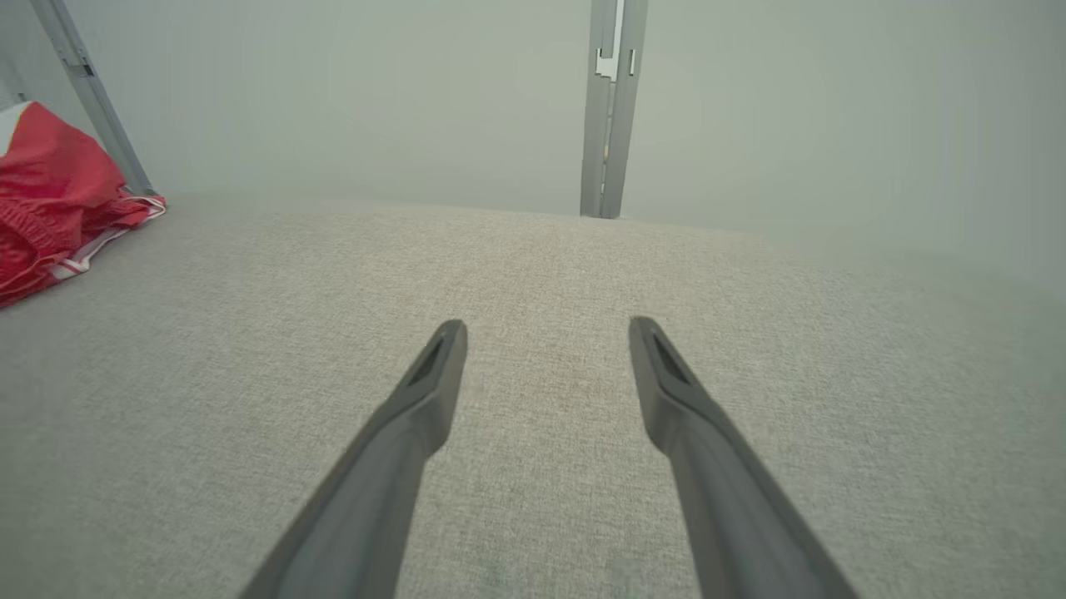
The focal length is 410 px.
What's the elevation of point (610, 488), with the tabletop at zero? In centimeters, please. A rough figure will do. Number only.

0

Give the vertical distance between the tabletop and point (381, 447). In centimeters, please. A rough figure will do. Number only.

12

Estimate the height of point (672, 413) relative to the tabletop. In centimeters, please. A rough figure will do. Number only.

12

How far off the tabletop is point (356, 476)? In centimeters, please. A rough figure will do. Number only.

12

